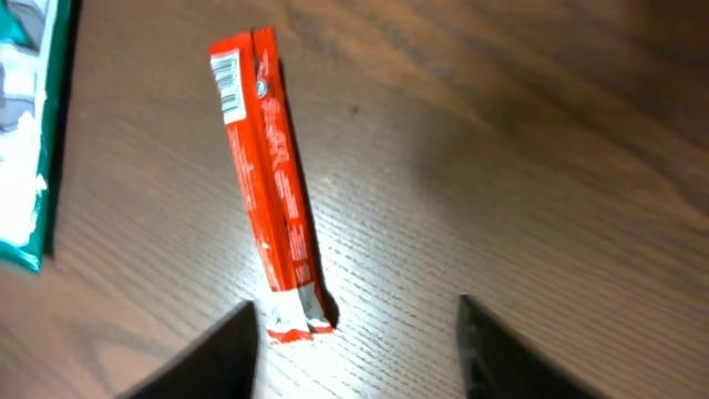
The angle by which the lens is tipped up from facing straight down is 16 deg.
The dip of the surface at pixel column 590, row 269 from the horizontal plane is 0 deg.
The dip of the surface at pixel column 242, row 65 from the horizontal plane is 12 deg.
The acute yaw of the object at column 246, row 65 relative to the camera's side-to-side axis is 80 deg.
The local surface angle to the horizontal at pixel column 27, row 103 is 3 deg.
